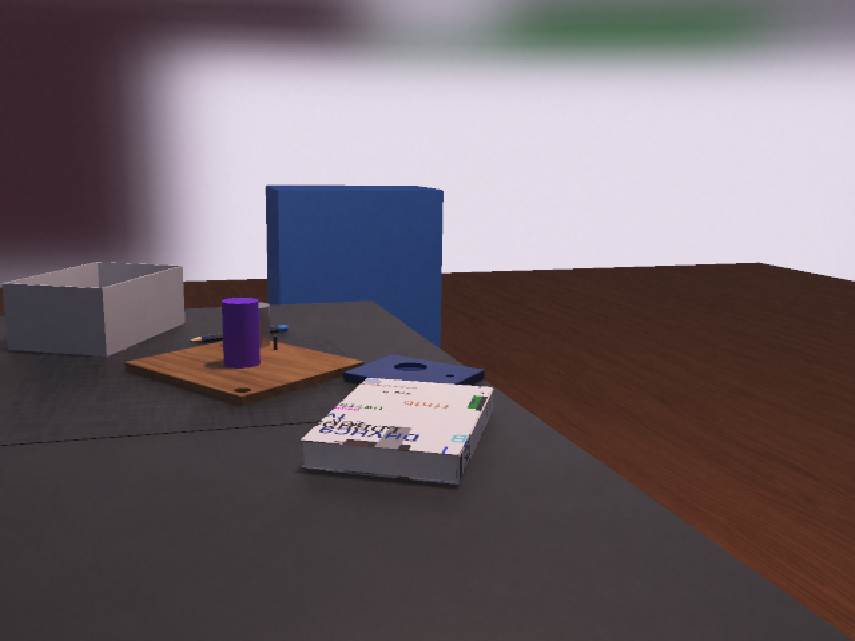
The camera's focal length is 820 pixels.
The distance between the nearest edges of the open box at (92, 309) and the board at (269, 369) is 66 mm.
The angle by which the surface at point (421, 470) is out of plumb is 1°.
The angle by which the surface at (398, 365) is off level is 8°.
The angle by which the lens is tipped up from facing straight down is 78°.
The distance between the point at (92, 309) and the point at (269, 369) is 225 mm.
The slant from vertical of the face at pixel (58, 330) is 0°.
